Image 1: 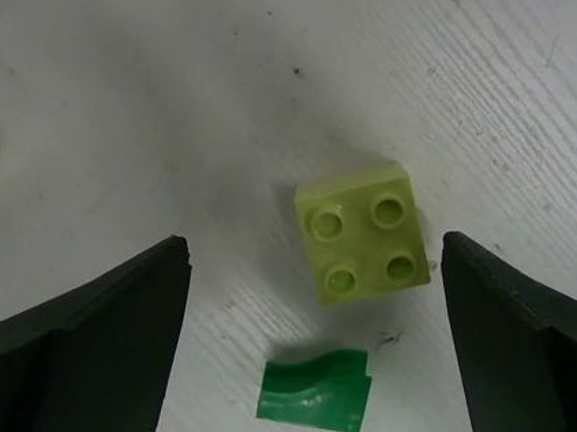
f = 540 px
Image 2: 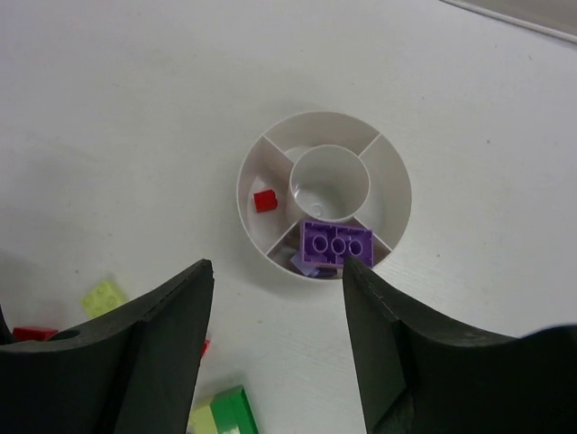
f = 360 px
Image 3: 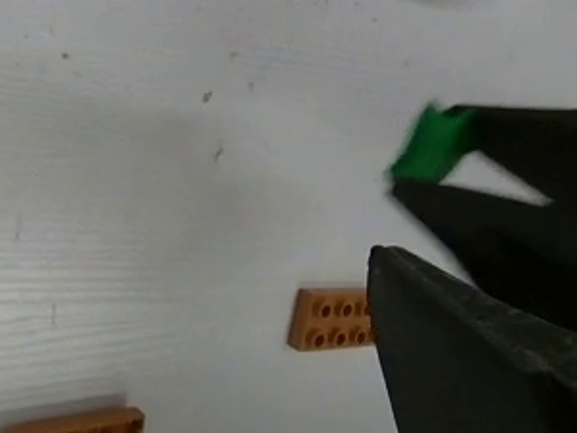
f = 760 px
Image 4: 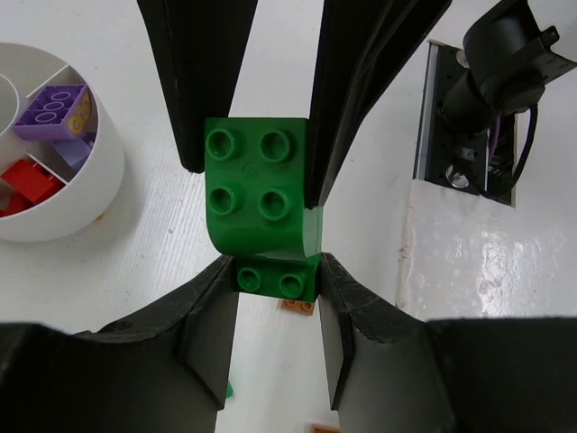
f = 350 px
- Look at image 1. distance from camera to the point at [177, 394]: 18.2 centimetres
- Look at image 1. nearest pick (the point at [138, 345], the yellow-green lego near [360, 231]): the point at [138, 345]
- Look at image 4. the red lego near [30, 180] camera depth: 25.0 centimetres
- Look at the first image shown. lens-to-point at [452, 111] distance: 15.1 centimetres
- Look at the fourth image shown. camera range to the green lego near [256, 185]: 10.2 centimetres
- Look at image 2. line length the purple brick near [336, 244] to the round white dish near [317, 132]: 11.1 centimetres
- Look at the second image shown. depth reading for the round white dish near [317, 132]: 32.6 centimetres
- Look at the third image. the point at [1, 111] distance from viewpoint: 26.7 centimetres
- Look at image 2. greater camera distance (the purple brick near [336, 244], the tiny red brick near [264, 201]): the tiny red brick
